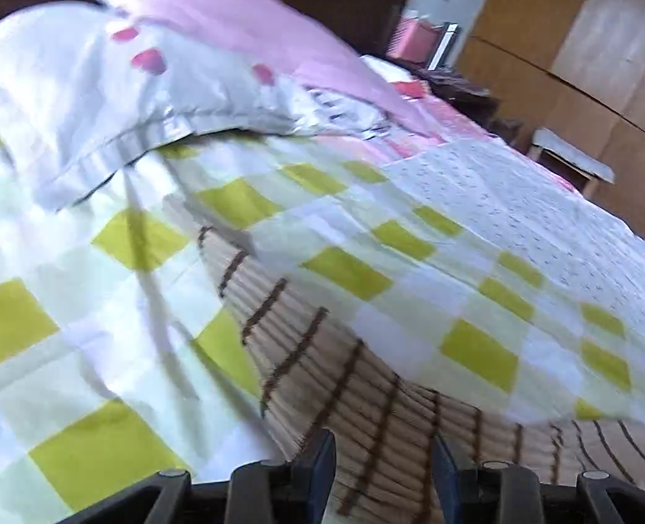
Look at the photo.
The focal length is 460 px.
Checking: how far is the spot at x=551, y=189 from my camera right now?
93.9 cm.
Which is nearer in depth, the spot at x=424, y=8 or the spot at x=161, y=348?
The spot at x=161, y=348.
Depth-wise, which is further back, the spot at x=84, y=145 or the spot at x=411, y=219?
The spot at x=411, y=219.
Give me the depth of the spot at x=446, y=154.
79.6 cm.
